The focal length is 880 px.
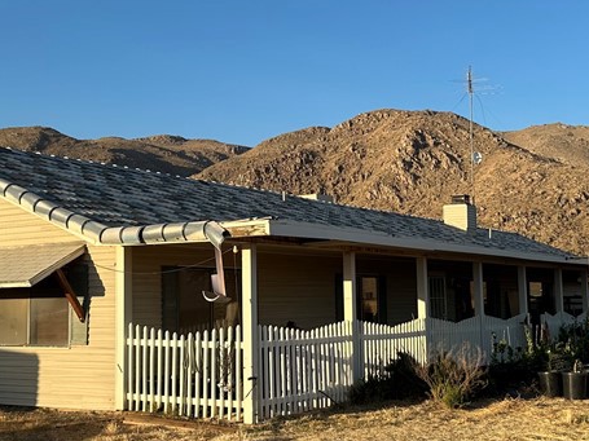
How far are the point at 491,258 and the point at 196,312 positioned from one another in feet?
22.8

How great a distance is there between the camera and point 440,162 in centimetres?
7490

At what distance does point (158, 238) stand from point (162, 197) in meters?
4.25

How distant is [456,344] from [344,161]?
64.3 metres

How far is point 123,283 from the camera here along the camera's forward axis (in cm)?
1261

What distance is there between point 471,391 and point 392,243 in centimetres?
261

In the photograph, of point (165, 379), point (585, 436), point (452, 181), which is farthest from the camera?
point (452, 181)

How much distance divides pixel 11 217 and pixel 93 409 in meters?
3.39

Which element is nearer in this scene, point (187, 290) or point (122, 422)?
point (122, 422)

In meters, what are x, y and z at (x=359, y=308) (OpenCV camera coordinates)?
(1.32, 1.81, 18.06)

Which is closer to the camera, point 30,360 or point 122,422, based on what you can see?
point 122,422

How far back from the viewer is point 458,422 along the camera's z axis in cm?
1151

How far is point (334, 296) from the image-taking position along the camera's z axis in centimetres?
1770

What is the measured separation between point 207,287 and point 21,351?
311 cm

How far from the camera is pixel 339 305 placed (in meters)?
18.0

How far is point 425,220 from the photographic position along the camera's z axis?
26074mm

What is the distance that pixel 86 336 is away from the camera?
1310 centimetres

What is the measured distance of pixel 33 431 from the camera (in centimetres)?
1112

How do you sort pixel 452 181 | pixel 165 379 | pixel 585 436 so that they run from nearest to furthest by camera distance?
pixel 585 436 → pixel 165 379 → pixel 452 181

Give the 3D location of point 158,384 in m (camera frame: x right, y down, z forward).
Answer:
(-1.92, 2.33, 12.39)

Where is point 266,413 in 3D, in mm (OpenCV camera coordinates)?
(-378, 2542, 11580)

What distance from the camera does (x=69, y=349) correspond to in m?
13.3

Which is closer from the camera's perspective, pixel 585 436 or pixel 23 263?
pixel 585 436
